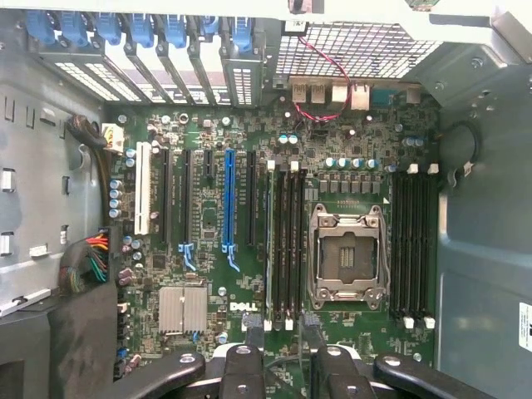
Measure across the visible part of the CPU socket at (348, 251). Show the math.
Physical span ≈ 8.3 cm
Edges: (347, 300), (349, 214)
Span in the image = √((349 - 347)² + (300 - 214)²) = 86 px
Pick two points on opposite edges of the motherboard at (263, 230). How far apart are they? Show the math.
Physical span ≈ 26.3 cm
Edges: (122, 230), (392, 230)
Span in the image = 392 - 122 = 270 px
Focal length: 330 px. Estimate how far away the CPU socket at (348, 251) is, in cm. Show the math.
Depth = focal length · physical span / span in the image = 330 · 8.3 / 86 = 31.8 cm
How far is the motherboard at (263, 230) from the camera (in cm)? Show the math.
Depth = focal length · physical span / span in the image = 330 · 26.3 / 270 = 32.1 cm
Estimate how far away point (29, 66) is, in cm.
21.0
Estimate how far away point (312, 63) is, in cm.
26.2
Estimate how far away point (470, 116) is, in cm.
27.6
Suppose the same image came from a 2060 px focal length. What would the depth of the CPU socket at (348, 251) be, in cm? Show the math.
Depth = focal length · physical span / span in the image = 2060 · 8.3 / 86 = 198.8 cm
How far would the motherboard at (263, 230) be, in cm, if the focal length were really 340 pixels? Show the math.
Depth = focal length · physical span / span in the image = 340 · 26.3 / 270 = 33.1 cm
